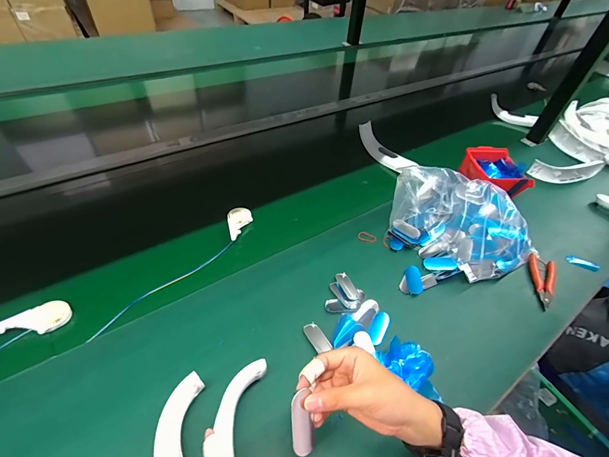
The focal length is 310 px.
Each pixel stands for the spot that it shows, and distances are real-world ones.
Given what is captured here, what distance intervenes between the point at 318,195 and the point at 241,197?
1.591m

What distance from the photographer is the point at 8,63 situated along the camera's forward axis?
175.6 cm

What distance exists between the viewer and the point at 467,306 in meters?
0.524

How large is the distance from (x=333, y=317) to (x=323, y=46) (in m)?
2.348

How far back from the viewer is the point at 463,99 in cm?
124.7

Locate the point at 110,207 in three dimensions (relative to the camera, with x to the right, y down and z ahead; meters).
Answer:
(-1.085, -0.115, 1.820)

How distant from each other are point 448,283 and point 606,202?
0.508 metres

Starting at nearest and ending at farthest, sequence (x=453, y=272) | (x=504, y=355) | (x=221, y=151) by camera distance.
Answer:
(x=504, y=355) < (x=453, y=272) < (x=221, y=151)

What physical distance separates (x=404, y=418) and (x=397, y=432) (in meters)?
0.028

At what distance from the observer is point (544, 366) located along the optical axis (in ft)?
2.559

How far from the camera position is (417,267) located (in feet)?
1.846

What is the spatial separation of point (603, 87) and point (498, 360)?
163.9 centimetres

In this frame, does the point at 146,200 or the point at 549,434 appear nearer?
the point at 549,434

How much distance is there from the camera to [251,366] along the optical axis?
1.301ft

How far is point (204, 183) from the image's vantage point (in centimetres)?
213.3

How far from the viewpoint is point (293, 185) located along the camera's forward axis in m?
2.040

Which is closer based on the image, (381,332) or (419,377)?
(419,377)

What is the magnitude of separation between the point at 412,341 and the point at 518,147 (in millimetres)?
947

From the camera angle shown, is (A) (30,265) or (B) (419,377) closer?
(B) (419,377)

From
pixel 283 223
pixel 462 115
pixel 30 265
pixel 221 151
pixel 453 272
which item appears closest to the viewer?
pixel 453 272

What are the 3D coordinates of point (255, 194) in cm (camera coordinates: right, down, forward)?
(-33.0, -23.3, 218.0)

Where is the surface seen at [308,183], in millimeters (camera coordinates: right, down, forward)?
(29, -284, 2013)

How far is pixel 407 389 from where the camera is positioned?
31.1 cm
